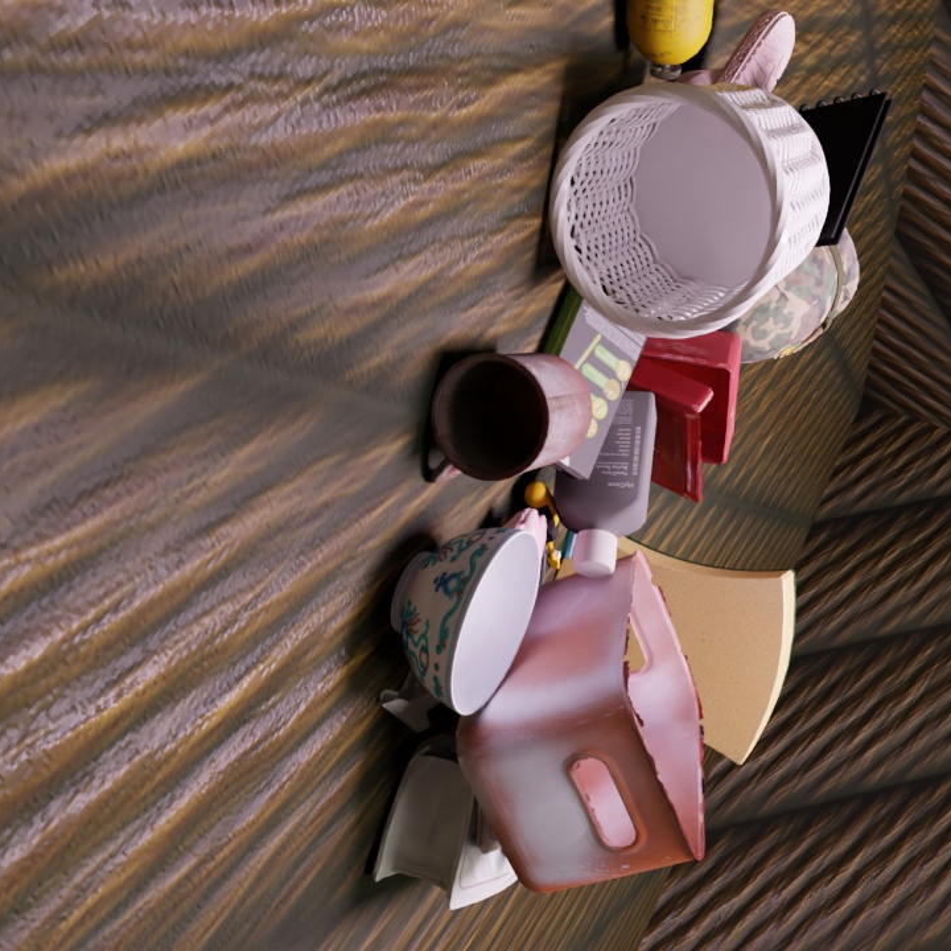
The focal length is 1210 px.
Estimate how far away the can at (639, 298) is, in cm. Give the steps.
Edges: (639, 232), (630, 361)
True size: about 12.1 cm
Size in the image = sqrt((639 - 630)^2 + (361 - 232)^2) = 129 px
Distance from the camera = focal length * true size / size in the image = 1210 * 12.1 / 129 = 113.5 cm
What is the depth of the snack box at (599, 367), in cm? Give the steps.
Edges: (619, 326), (561, 469)
True size: about 13.3 cm
Size in the image = sqrt((619 - 561)^2 + (469 - 326)^2) = 154 px
Distance from the camera = focal length * true size / size in the image = 1210 * 13.3 / 154 = 104.5 cm
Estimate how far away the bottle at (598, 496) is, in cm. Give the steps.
Edges: (626, 391), (610, 574)
True size: about 16.4 cm
Size in the image = sqrt((626 - 610)^2 + (574 - 391)^2) = 184 px
Distance from the camera = focal length * true size / size in the image = 1210 * 16.4 / 184 = 107.8 cm
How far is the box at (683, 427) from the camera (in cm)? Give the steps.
Edges: (718, 331), (697, 502)
True size: about 17.6 cm
Size in the image = sqrt((718 - 697)^2 + (502 - 331)^2) = 172 px
Distance from the camera = focal length * true size / size in the image = 1210 * 17.6 / 172 = 123.8 cm
